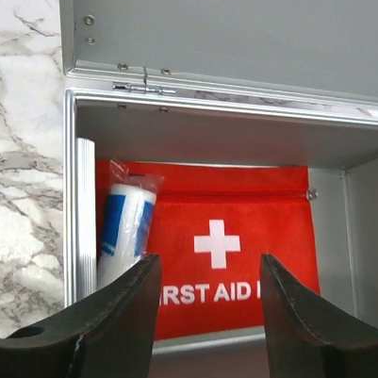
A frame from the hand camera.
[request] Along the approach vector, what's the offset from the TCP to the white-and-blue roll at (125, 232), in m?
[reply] 0.063
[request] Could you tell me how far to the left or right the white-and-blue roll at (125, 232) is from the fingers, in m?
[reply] 0.059 left
